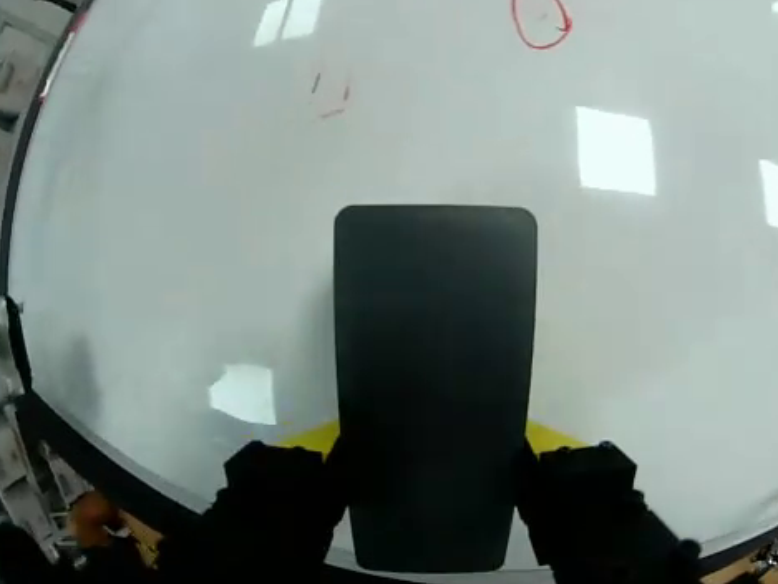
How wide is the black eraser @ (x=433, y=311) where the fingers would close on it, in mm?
approximately 48 millimeters
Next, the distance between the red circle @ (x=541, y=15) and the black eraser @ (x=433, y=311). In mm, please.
approximately 159 millimeters
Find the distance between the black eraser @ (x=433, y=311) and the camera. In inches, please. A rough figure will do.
approximately 3 inches
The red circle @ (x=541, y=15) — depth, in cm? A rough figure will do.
approximately 13 centimeters
